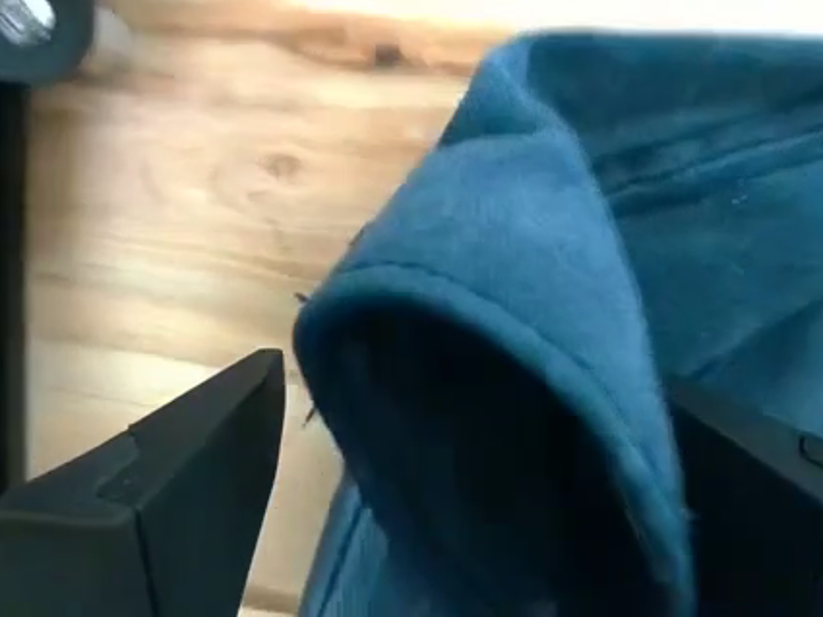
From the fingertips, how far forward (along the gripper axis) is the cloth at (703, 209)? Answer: 2.4 centimetres
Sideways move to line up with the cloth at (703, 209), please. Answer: right by 5.1 centimetres
